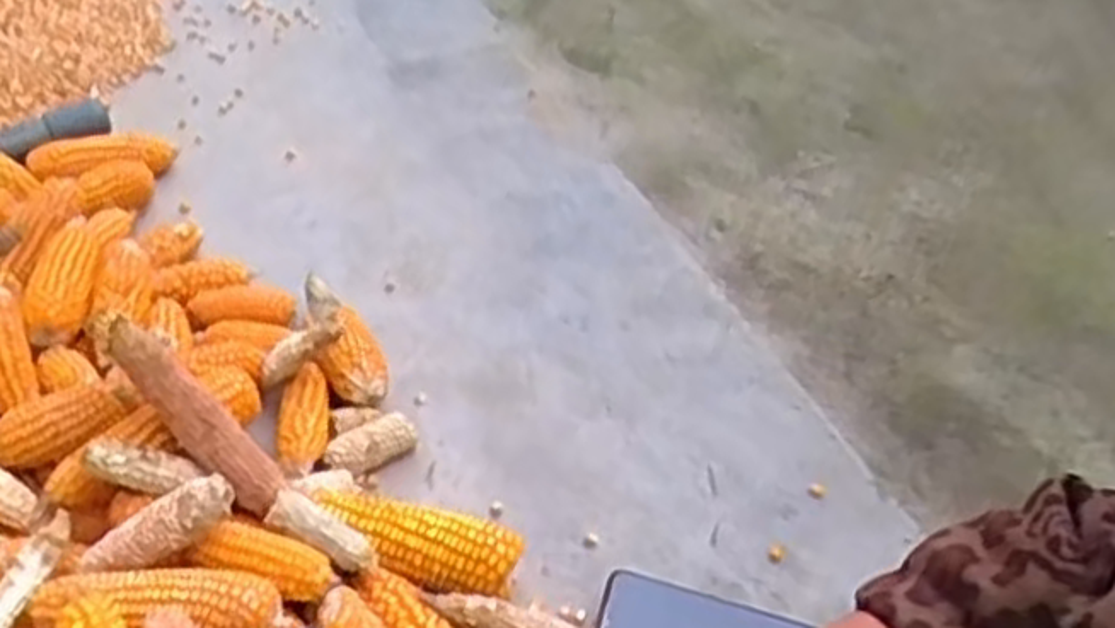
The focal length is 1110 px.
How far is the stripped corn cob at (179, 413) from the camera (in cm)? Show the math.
Endpoints: (100, 314), (272, 504)
True size ≈ 15.8 cm
Size in the image = √((272 - 100)² + (504 - 314)²) = 256 px
Distance from the camera = focal length × true size / size in the image = 1110 × 15.8 / 256 = 68.5 cm
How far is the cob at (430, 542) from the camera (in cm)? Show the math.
Endpoints: (313, 499), (524, 544)
True size ≈ 13.6 cm
Size in the image = √((524 - 313)² + (544 - 499)²) = 216 px
Distance from the camera = focal length × true size / size in the image = 1110 × 13.6 / 216 = 69.9 cm
